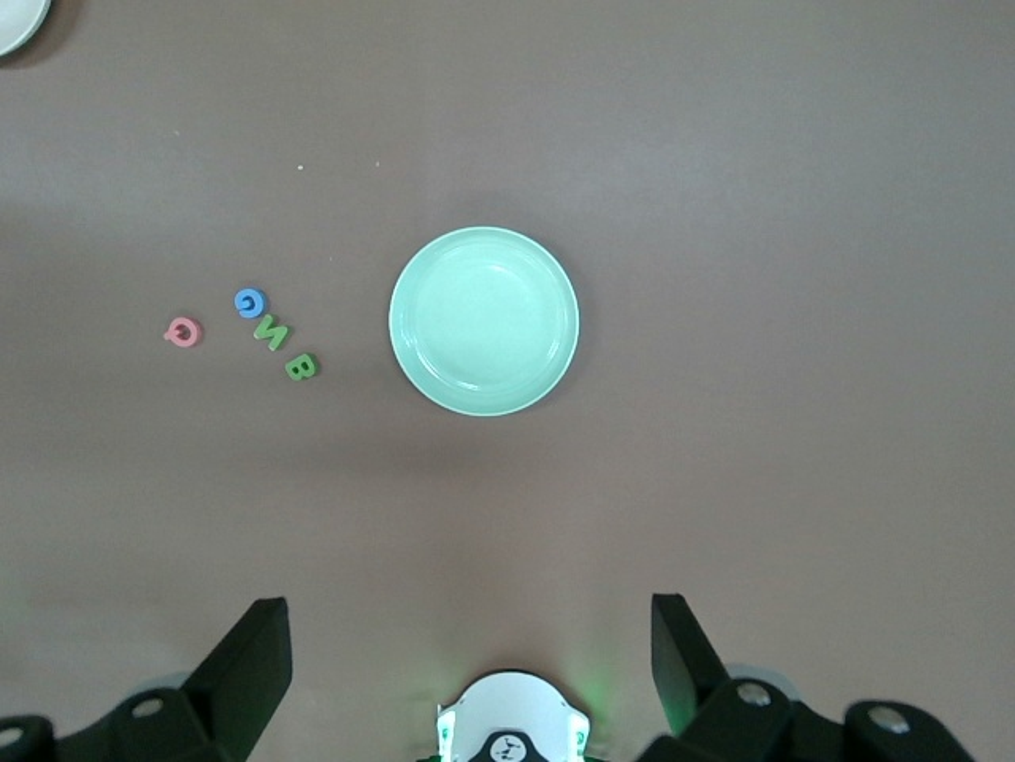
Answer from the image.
> the pale green plate, width
Maybe 19.8 centimeters.
> For this image, determine the depth of the pale green plate.
I'd say 65.7 centimeters.
